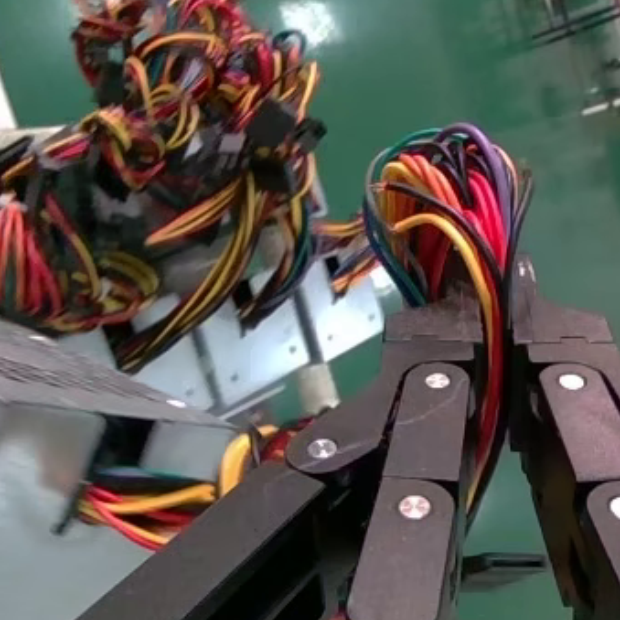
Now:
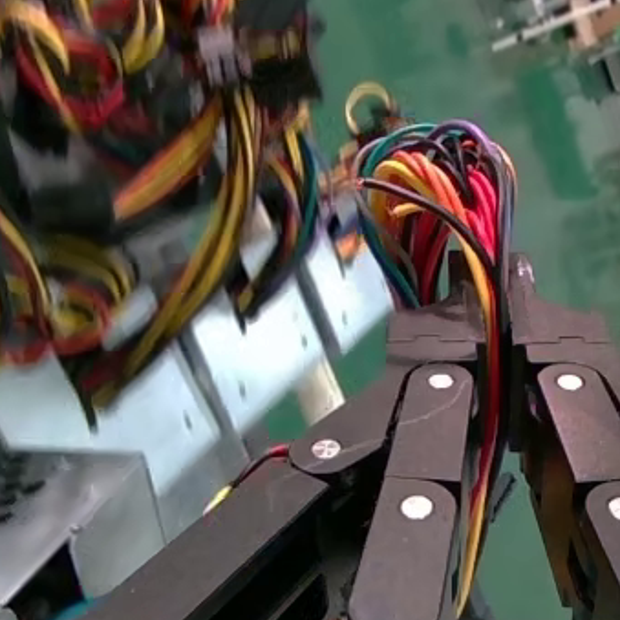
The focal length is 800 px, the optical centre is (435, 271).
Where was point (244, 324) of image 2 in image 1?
[244, 330]
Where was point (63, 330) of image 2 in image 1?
[107, 310]
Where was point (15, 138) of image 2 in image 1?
[95, 187]
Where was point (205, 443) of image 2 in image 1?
[203, 407]
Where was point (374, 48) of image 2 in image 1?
[467, 102]
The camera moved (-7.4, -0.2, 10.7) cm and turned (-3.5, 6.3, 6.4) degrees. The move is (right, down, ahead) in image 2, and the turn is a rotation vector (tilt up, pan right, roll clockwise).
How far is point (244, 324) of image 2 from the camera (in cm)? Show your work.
Same point in image 1: (244, 330)
Lens distortion: small
Corrected for the turn = (244, 330) rotated by (3.5, -6.3, -6.4) degrees = (154, 309)
Shift in x = 154 - 244 = -90 px
Pixels from centre = 154 - 435 = -281 px
Depth = (focal length · move right - pixels from centre · move ahead) / shift = (800 · (-7.4) - (-281) · 10.7) / (-90) = (-5920 - (-3006.7)) / (-90) = -2913.3 / (-90) = 32.4 cm
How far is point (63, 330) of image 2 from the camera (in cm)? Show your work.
Same point in image 1: (107, 310)
Lens distortion: small
Corrected for the turn = (107, 310) rotated by (3.5, -6.3, -6.4) degrees = (4, 305)
Shift in x = 4 - 63 = -59 px
Pixels from centre = 4 - 435 = -431 px
Depth = (focal length · move right - pixels from centre · move ahead) / shift = (800 · (-7.4) - (-431) · 10.7) / (-59) = (-5920 - (-4611.7)) / (-59) = -1308.3 / (-59) = 22.2 cm
